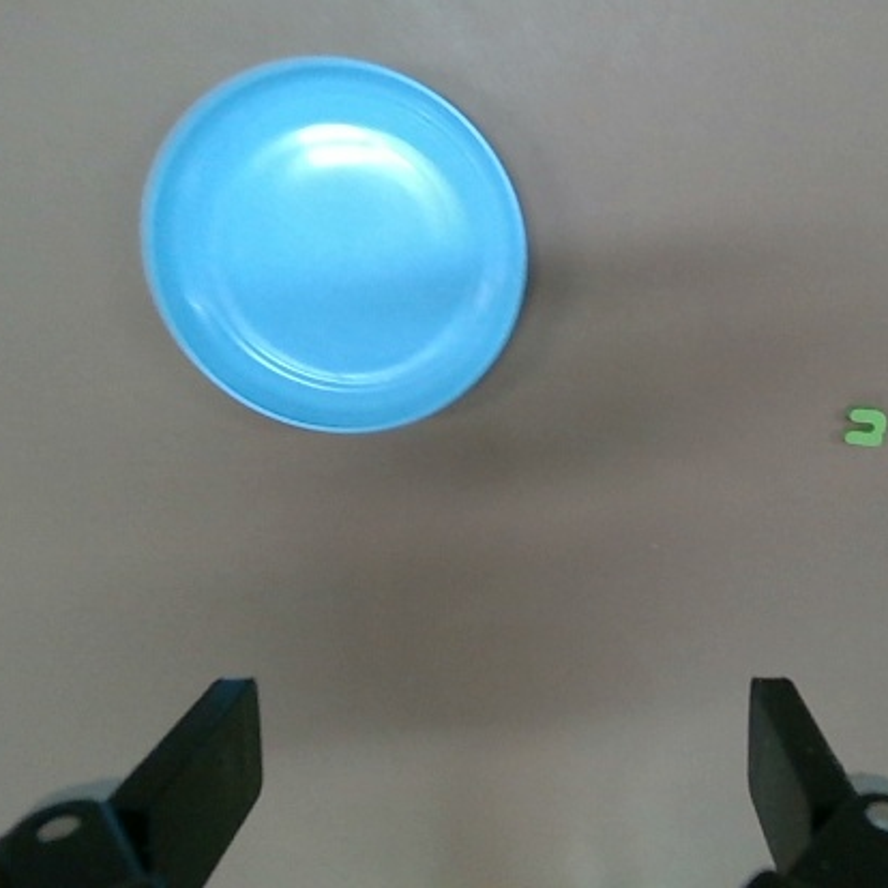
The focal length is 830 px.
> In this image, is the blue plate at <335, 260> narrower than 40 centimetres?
yes
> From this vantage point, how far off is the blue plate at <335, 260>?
roughly 45.7 centimetres
